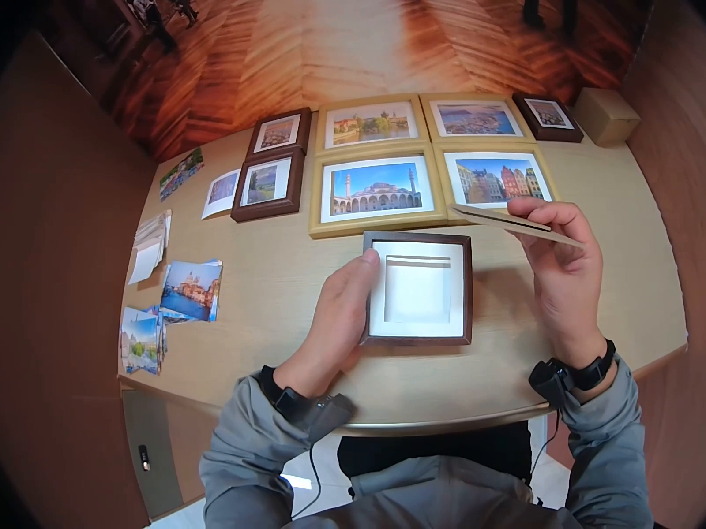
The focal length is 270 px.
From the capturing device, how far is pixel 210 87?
1.307 ft

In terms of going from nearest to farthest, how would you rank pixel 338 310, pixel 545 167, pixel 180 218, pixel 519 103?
pixel 338 310 < pixel 545 167 < pixel 519 103 < pixel 180 218

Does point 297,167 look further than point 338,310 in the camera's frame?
Yes

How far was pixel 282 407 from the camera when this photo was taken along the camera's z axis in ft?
0.857

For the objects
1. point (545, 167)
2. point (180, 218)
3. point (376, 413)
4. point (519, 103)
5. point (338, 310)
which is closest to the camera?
point (338, 310)

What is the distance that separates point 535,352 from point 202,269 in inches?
20.73

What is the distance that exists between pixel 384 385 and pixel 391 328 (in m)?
0.090

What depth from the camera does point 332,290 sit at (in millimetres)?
276

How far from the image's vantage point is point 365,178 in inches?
16.18

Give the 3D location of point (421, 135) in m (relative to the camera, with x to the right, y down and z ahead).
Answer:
(0.111, -0.217, 0.409)

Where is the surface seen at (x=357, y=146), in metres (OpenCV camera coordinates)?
(0.006, -0.197, 0.427)

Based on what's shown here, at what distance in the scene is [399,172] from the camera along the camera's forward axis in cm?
40.4

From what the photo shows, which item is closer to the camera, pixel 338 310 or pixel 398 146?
pixel 338 310

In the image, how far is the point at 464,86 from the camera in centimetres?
41.7

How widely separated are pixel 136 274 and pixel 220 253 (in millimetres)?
235

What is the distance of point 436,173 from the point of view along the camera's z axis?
1.237 feet

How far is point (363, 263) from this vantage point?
27.0cm

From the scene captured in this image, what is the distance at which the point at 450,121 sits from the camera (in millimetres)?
421

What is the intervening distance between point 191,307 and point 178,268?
3.60 inches

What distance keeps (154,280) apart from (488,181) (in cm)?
64.2

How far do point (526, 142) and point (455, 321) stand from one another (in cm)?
35.3

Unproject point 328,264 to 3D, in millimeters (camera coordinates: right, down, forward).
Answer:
(-35, 0, 383)
